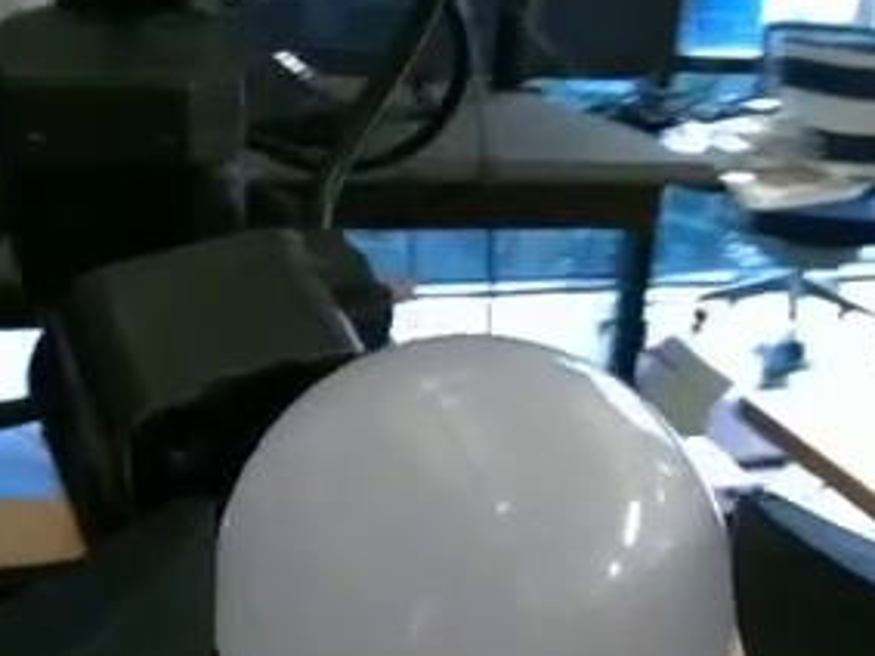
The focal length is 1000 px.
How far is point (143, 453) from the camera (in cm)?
16.4
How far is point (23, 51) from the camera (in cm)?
21.9
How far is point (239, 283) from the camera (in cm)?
17.8
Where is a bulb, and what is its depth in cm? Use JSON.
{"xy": [474, 577], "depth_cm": 9.1}
